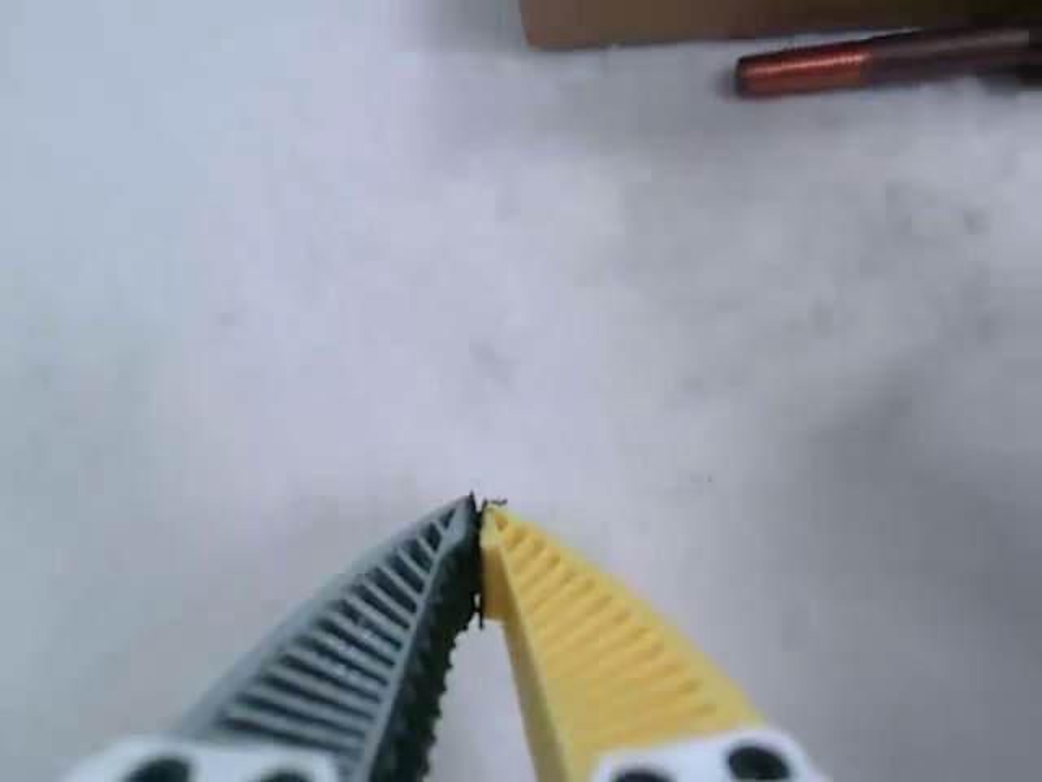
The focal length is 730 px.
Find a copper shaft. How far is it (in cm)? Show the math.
Pixel: (831, 67)
Opposite edges: (884, 35), (888, 85)
Apparent span = √((888 − 884)² + (85 − 35)²) = 50 px
Actual span ≈ 1.4 cm
Depth = focal length × actual span / apparent span = 730 × 1.4 / 50 = 20.4 cm
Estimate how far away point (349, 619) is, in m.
0.101
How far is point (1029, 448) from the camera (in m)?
0.186
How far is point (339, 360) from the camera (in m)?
0.227
